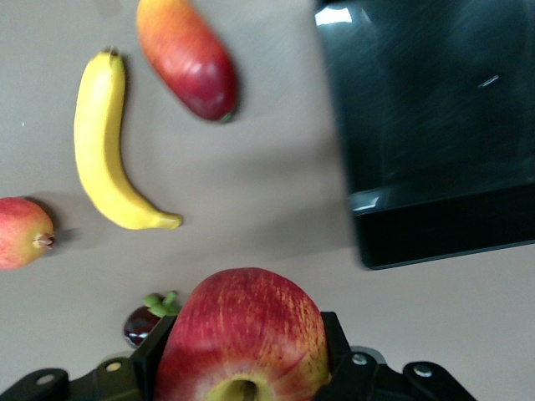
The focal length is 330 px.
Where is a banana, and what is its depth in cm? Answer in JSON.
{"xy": [109, 188], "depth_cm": 33.5}
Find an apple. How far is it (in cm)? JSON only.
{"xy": [247, 340], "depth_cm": 11.4}
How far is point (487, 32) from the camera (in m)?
0.29
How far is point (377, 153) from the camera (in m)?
0.34
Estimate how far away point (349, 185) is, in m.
0.35
